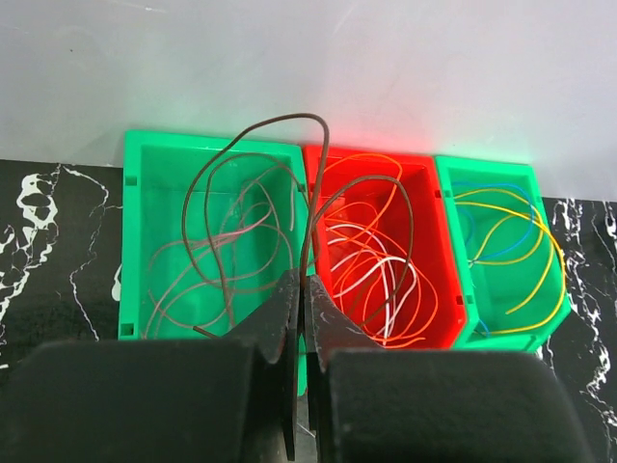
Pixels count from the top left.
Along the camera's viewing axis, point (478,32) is 0.191 m out.
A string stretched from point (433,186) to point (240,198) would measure 0.161 m.
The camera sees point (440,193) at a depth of 0.314 m.
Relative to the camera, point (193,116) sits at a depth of 0.238 m.
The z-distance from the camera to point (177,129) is 0.251 m.
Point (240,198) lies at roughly 0.313 m from the camera.
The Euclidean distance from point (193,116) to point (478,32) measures 0.170 m.
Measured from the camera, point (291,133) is 0.269 m away.
